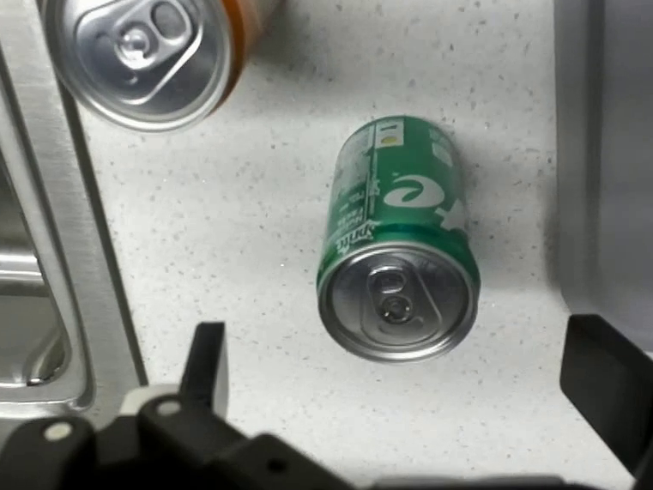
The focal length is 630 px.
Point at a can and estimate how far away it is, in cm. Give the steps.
Location: (396, 227)
Opposite edges: (324, 238), (468, 238)
Apparent span = 468 − 324 = 144 px
Real span ≈ 4.9 cm
Depth = focal length × real span ÷ apparent span = 630 × 4.9 ÷ 144 = 21.4 cm
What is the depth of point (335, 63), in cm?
27.2
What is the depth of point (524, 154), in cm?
28.4
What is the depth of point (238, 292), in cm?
35.6
